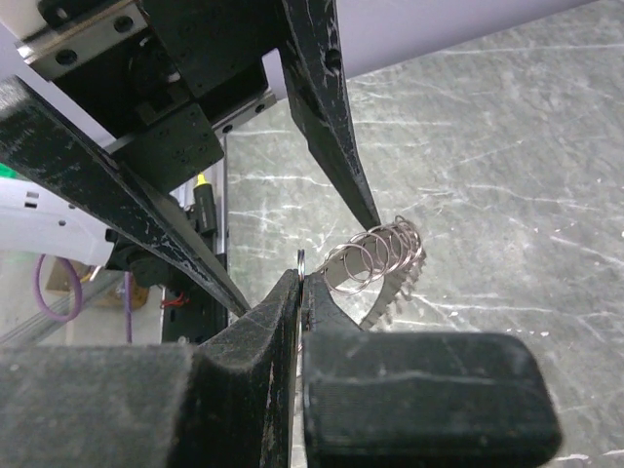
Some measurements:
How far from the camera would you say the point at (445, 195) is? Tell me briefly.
I'd estimate 45.1 cm.

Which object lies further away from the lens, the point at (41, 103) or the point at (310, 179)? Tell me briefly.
The point at (310, 179) is further.

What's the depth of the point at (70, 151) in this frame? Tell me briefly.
Roughly 12.0 cm from the viewpoint.

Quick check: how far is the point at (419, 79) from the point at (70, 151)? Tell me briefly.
Looks like 50.6 cm.

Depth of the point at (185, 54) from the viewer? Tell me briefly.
It's about 13.5 cm away.

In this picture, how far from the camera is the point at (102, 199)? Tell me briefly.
The camera is 13.3 cm from the point at (102, 199).

